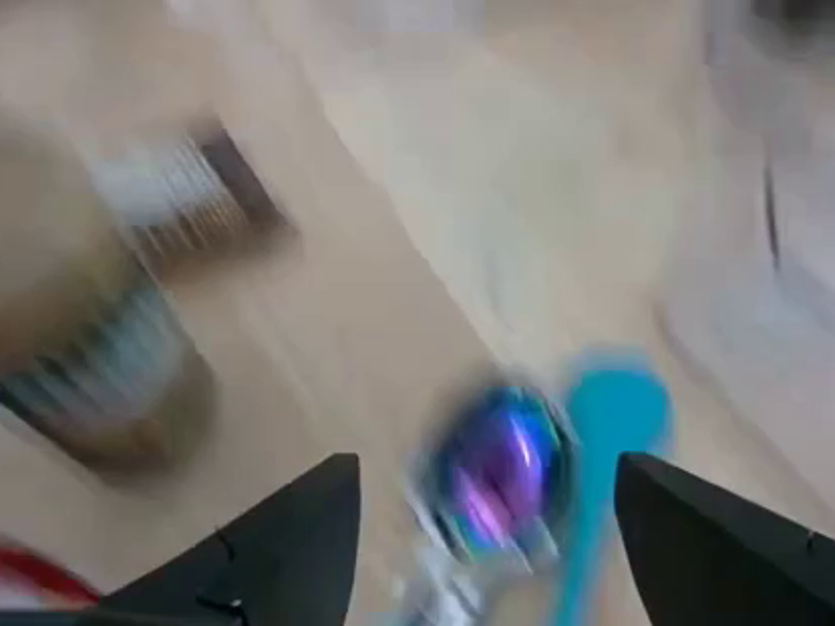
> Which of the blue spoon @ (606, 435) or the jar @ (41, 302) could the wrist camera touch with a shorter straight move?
The jar
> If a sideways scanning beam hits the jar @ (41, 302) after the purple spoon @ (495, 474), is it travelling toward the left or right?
Left
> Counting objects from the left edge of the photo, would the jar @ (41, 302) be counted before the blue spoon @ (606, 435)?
Yes
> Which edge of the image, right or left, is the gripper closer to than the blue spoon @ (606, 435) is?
Left
